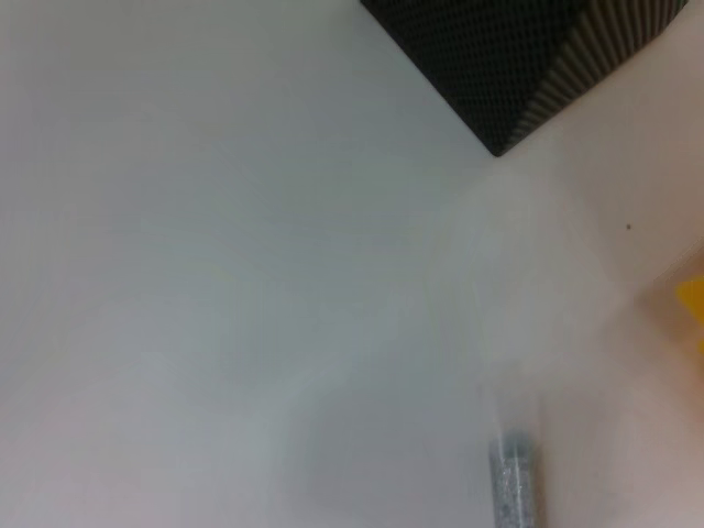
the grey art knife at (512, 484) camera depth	7 inches
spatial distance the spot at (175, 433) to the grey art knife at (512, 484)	4 inches
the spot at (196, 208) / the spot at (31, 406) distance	3 inches
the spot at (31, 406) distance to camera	8 inches
